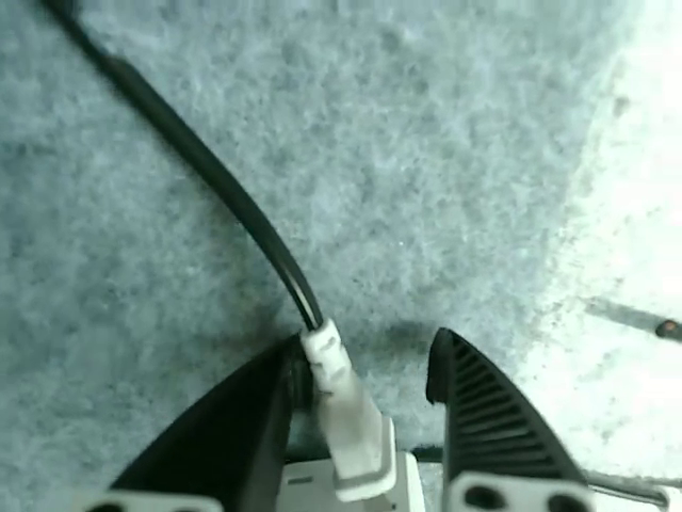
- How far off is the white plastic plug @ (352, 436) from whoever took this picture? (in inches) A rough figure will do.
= 4
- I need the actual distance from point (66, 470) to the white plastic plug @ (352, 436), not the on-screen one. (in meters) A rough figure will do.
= 0.09
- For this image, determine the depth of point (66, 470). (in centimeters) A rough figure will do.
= 14
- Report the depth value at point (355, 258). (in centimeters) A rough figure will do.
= 12
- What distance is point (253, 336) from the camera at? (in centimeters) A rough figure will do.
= 12
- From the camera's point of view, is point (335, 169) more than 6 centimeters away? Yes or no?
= yes
